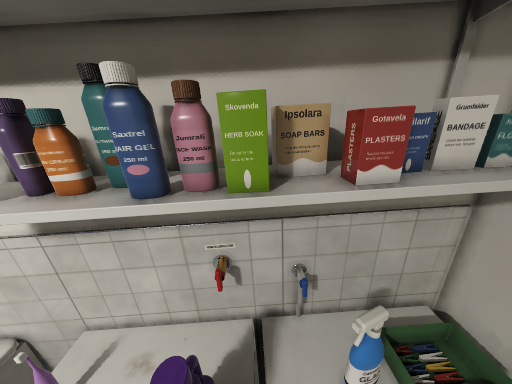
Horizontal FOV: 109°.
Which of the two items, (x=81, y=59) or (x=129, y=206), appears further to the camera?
(x=81, y=59)

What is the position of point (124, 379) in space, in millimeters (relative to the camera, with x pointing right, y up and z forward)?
(-368, -525, 517)

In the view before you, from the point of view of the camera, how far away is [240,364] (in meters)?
0.53

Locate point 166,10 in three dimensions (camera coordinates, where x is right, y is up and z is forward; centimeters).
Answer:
(-16.3, 33.1, 33.7)

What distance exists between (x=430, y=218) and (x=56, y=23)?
1021mm

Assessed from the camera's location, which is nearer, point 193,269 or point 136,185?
point 136,185

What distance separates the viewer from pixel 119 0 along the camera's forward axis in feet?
1.00

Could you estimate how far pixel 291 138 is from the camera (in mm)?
324

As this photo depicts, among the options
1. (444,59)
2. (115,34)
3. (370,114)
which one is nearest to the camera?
(370,114)

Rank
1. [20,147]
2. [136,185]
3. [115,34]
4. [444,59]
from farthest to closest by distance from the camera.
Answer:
[444,59], [115,34], [20,147], [136,185]

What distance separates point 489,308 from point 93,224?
1.15 meters

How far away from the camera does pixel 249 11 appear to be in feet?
1.17

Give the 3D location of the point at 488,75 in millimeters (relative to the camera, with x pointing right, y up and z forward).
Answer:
(538, 270, 427)

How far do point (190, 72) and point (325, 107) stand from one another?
302 millimetres

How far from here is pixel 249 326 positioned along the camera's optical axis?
2.073 feet

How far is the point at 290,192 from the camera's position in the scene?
0.28 m

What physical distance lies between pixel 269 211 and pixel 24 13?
61.0 cm

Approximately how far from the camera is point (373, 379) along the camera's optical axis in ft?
1.45

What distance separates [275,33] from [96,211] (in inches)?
18.34

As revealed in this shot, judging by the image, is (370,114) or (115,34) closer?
(370,114)

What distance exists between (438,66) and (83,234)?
1.00m

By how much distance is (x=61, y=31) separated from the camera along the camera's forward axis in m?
0.37

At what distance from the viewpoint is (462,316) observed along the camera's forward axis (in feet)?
1.96
